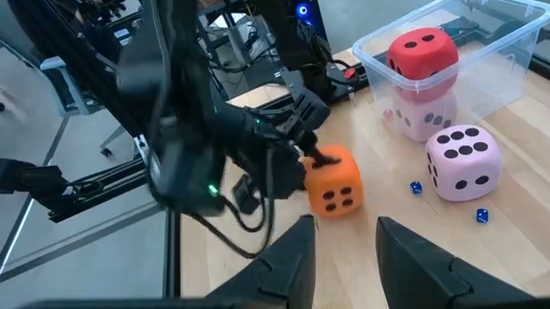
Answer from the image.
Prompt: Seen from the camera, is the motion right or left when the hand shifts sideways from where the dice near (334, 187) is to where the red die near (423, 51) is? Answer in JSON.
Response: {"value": "right"}

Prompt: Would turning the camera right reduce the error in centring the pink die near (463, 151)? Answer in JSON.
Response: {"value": "yes"}

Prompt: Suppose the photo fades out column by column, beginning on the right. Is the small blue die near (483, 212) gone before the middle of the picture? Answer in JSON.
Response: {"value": "yes"}

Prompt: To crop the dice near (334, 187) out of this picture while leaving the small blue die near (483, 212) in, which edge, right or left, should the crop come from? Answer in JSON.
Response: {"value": "left"}

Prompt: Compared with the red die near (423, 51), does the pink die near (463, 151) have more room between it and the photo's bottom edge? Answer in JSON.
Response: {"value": "no"}

